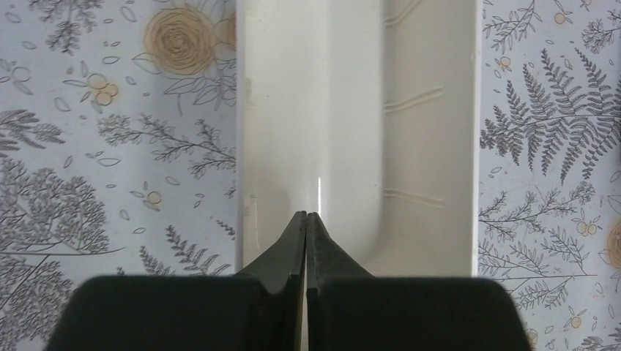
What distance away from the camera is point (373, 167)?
0.695 ft

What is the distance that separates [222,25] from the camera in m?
0.18

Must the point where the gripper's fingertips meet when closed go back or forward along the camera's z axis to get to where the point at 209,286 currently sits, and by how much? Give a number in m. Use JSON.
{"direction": "back", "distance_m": 0.117}

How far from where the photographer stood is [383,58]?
20.7 cm

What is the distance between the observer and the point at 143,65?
0.18m

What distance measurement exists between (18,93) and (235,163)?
4.71 inches

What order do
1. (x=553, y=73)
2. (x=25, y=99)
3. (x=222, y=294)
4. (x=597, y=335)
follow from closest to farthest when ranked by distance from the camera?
(x=222, y=294)
(x=25, y=99)
(x=553, y=73)
(x=597, y=335)

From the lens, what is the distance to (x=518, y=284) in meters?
0.24

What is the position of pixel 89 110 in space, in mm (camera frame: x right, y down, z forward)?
(-125, -38, 175)

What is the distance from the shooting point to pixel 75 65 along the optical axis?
172mm

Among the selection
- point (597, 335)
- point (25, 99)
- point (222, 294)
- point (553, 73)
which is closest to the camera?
point (222, 294)

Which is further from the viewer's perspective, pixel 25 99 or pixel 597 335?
pixel 597 335

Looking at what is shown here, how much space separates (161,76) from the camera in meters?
0.18

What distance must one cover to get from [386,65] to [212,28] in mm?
111

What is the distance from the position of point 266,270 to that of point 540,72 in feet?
0.83

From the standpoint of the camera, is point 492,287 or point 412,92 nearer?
point 492,287

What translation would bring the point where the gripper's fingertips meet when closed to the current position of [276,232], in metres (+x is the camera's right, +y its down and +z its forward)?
(-0.021, 0.015, 0.051)

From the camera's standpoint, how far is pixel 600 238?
0.25m

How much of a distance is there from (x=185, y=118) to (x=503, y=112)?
0.711ft

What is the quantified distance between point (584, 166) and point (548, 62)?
0.09 metres

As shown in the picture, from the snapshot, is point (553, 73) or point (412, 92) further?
point (553, 73)

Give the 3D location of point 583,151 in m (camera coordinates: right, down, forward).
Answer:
(0.210, -0.021, 0.240)

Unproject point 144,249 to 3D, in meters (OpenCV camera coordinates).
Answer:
(-0.099, 0.042, 0.185)

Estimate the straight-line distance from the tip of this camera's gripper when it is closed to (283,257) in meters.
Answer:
0.06

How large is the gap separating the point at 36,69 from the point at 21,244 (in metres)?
0.10

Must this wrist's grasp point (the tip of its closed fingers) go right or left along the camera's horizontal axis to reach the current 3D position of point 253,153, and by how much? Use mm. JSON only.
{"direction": "left", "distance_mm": 34}

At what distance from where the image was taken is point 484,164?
0.23 meters
